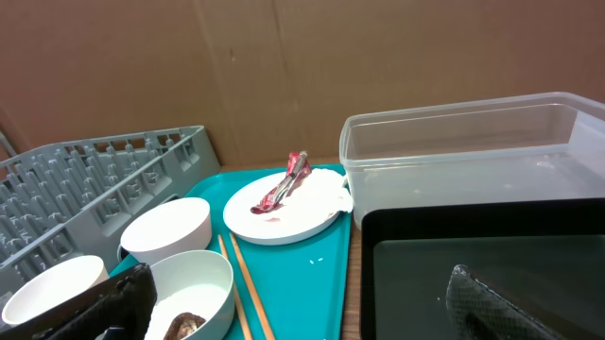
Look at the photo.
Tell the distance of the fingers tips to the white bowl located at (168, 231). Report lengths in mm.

From the end effector fingertips to the white bowl located at (168, 231) it is 404 mm.

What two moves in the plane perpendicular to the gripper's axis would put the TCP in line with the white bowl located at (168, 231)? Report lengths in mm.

To line the gripper up with the white bowl located at (168, 231) in its own frame, it should move 193 mm left and 198 mm down.

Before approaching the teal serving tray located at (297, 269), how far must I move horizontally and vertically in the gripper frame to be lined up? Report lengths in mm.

Aligning the claw with the teal serving tray located at (297, 269) in the gripper frame takes 4 mm left and 186 mm down.

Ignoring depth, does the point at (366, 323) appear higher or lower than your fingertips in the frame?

In the frame, the point at (366, 323) appears lower than the fingertips.

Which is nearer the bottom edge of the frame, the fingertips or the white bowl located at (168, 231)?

The fingertips are closer to the bottom edge than the white bowl located at (168, 231).

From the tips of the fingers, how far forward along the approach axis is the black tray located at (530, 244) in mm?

The fingertips would draw level with the black tray located at (530, 244) after a forward move of 194 mm.

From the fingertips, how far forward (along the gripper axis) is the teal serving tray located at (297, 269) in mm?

Ignoring sideways offset, the teal serving tray located at (297, 269) is ahead of the fingertips along the approach axis by 207 mm.

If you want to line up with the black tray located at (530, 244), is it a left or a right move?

In this image, the black tray located at (530, 244) sits on the gripper's right.

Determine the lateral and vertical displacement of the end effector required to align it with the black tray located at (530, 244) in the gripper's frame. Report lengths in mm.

The alignment correction needed for the black tray located at (530, 244) in gripper coordinates is 247 mm right and 138 mm down.

